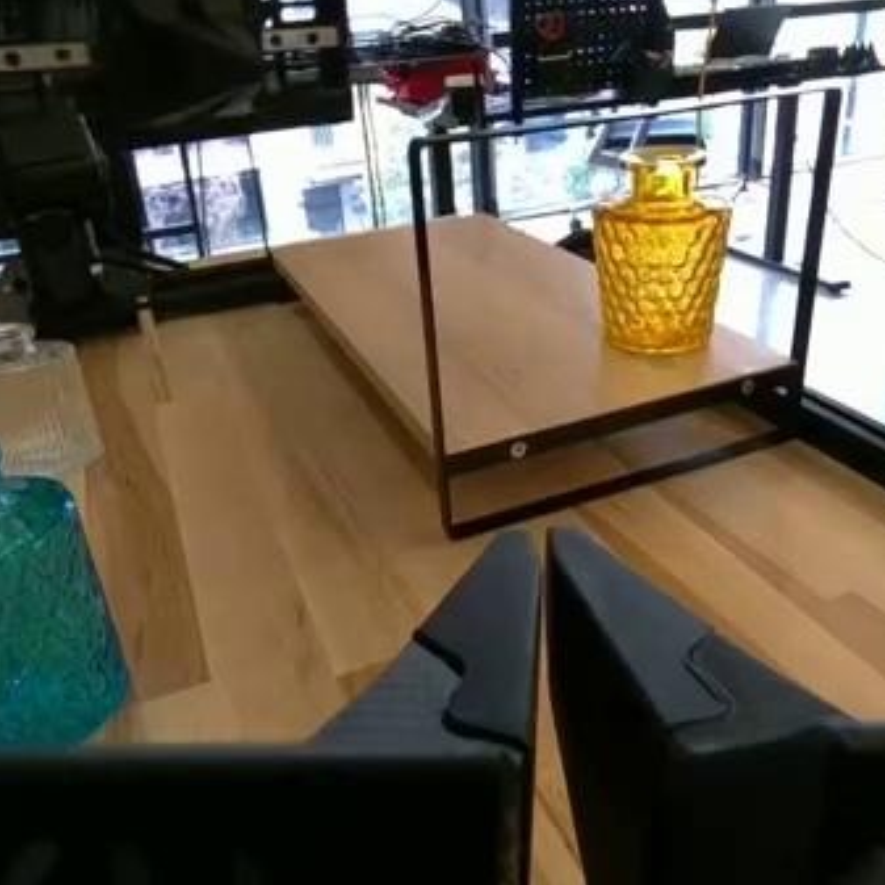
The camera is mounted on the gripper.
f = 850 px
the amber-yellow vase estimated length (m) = 0.105
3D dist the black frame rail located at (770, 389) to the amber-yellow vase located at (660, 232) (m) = 0.112
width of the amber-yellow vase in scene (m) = 0.064
